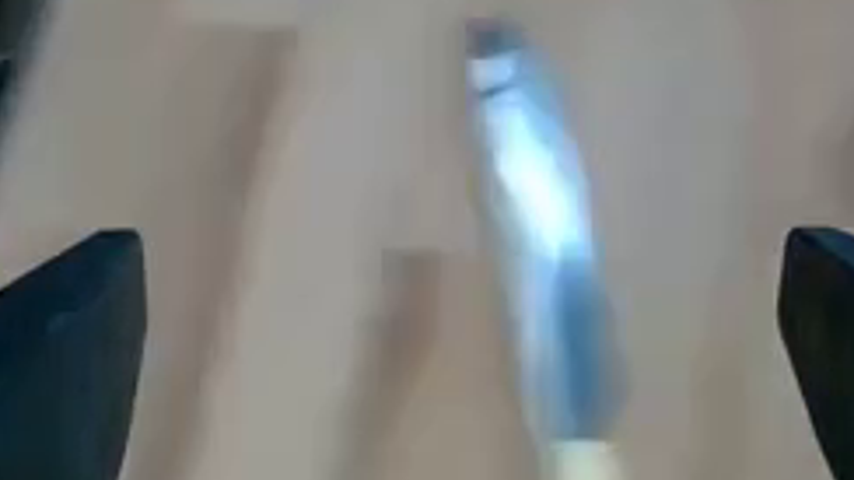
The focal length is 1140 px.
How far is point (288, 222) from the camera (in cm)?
30.7
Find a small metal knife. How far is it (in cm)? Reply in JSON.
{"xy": [530, 155], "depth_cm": 28.5}
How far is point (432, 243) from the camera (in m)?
0.288
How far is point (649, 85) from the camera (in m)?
0.281
